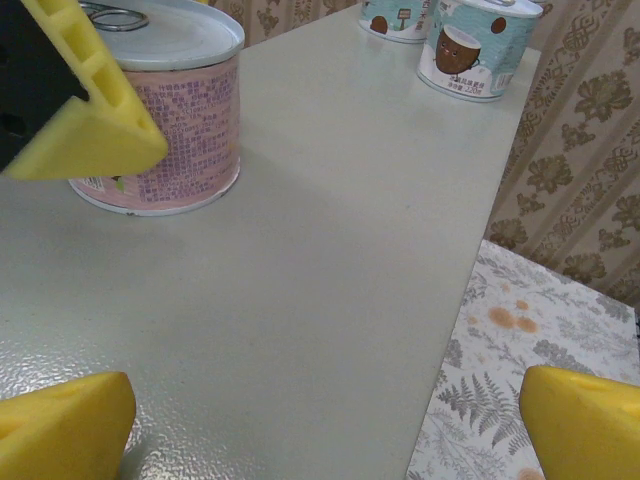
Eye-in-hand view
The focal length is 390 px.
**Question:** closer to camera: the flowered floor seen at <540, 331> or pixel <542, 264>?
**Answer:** flowered floor seen at <540, 331>

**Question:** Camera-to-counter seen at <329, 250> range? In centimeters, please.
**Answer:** 16.0

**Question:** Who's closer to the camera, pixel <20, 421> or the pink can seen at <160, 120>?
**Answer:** pixel <20, 421>

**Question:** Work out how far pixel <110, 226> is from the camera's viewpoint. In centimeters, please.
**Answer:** 14.9

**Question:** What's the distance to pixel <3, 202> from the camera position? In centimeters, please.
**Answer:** 14.9

